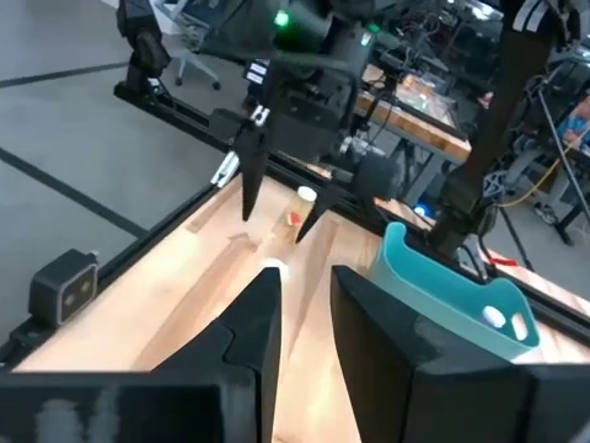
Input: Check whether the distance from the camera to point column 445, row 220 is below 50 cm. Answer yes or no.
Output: no
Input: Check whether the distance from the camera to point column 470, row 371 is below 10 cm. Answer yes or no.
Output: yes
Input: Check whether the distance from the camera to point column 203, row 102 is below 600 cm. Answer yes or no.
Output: yes
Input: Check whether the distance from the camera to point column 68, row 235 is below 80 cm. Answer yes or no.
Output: no
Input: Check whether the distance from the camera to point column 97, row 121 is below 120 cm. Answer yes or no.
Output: no
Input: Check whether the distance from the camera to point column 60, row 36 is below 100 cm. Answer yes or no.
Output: no
